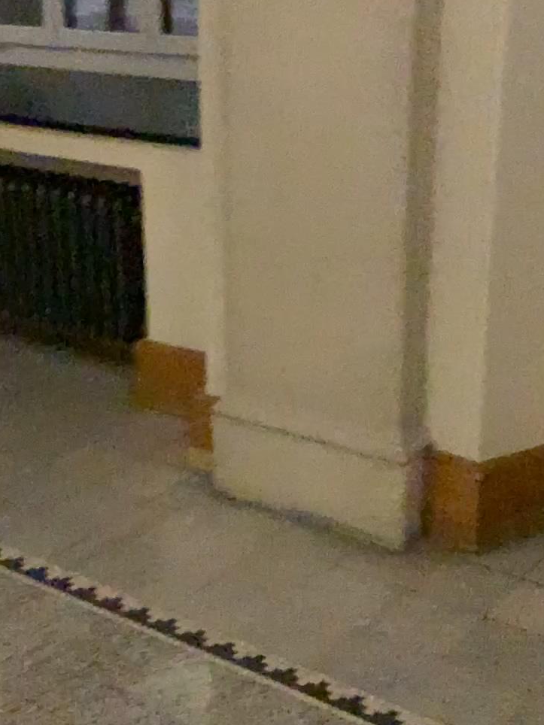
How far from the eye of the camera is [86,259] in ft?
13.3

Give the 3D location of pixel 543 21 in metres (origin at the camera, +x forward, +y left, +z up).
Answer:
(2.70, -0.61, 0.76)

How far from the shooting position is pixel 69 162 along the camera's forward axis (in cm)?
392

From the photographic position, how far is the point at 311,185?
2.90 metres

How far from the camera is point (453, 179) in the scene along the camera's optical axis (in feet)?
9.15

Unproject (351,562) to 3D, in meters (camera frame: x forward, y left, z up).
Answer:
(2.98, -0.20, -0.50)

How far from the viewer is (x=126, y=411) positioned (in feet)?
12.7

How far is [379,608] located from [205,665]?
1.48 feet

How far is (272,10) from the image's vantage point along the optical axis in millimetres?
2847

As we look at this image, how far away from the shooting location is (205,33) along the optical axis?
10.1ft

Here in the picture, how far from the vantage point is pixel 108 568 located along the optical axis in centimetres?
294

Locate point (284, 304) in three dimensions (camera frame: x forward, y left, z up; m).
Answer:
(3.05, -0.03, 0.15)

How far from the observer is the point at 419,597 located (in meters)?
2.82
